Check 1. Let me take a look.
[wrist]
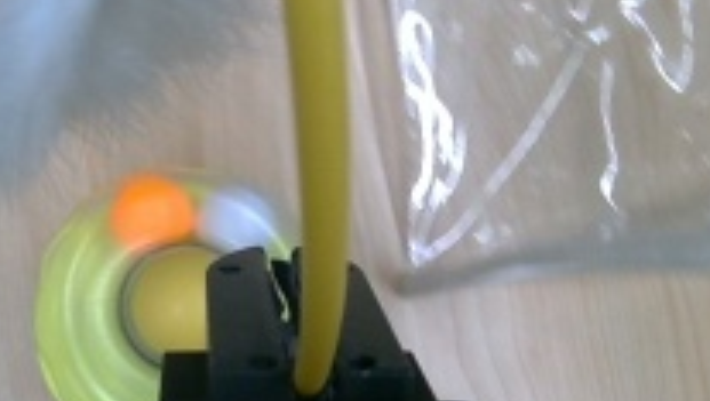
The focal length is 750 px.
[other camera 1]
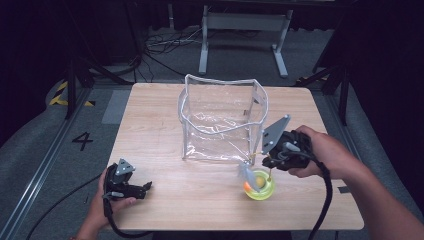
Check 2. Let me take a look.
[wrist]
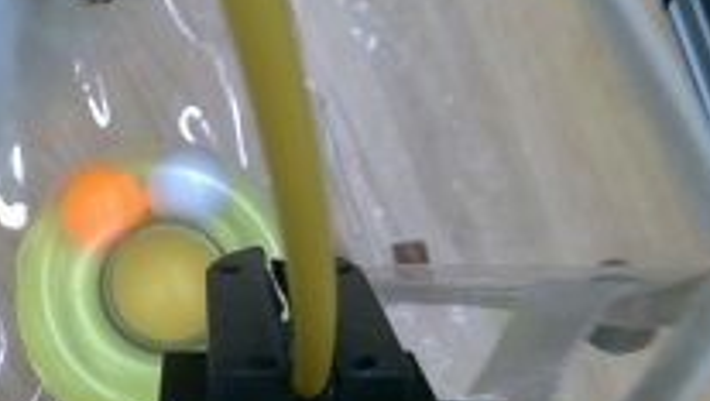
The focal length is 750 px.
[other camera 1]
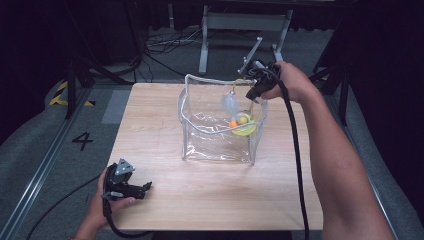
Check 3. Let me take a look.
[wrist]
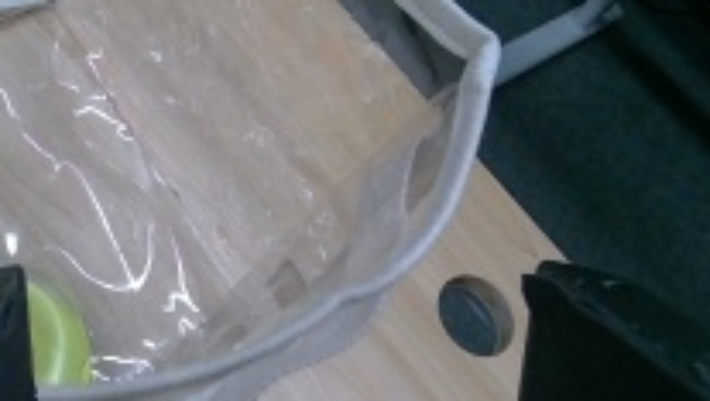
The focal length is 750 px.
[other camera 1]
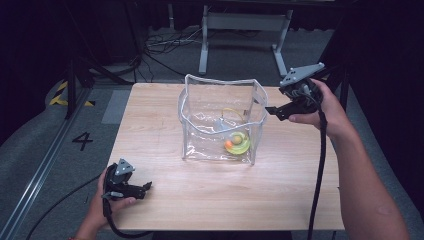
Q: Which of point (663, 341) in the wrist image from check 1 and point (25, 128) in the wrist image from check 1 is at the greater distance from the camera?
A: Point (663, 341) in the wrist image from check 1.
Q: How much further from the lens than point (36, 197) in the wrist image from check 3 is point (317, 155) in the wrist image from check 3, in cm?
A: 9.2 cm.
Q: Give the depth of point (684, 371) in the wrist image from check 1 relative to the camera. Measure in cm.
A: 37.4 cm.
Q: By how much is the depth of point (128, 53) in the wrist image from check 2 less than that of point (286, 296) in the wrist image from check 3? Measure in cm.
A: 6.1 cm.
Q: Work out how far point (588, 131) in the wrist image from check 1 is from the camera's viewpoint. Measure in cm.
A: 36.4 cm.
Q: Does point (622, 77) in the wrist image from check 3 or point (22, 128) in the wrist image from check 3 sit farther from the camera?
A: Point (622, 77) in the wrist image from check 3.
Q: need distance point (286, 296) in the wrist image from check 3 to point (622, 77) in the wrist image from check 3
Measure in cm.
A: 156.0 cm.
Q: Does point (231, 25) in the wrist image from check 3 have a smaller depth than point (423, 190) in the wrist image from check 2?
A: No.
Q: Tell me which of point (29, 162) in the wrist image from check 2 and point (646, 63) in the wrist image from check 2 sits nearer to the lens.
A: Point (646, 63) in the wrist image from check 2.
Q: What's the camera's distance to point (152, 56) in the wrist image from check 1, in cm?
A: 30.1 cm.
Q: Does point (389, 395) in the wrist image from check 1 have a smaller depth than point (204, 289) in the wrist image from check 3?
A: Yes.
